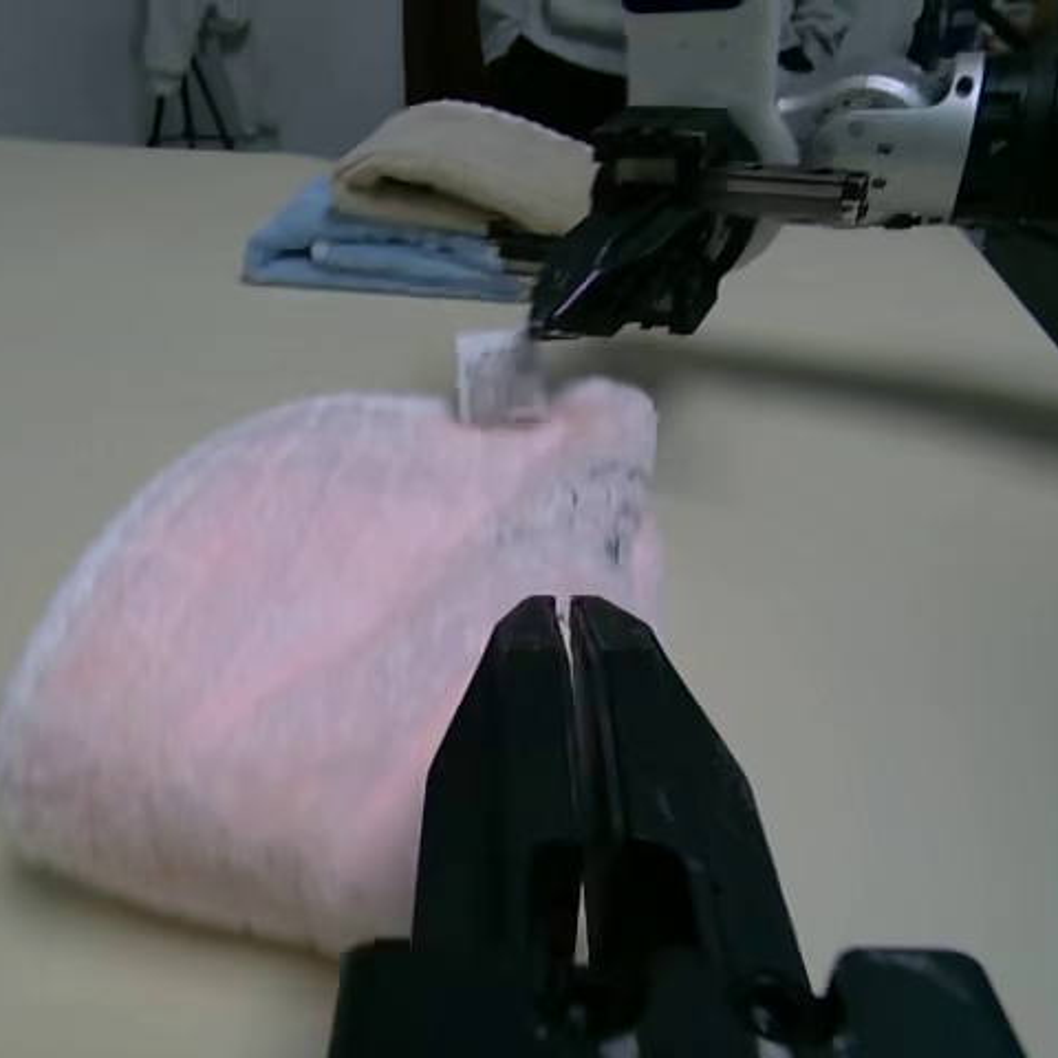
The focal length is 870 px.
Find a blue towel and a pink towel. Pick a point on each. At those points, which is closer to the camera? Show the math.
Blue towel: at (311, 243), depth ≈ 49.5 cm
Pink towel: at (239, 684), depth ≈ 14.0 cm
Comparison: 14.0 < 49.5
Answer: pink towel
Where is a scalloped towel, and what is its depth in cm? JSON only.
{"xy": [448, 164], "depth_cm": 45.2}
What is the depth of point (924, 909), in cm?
18.1
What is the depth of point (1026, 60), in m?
0.302
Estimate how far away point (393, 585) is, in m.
0.167
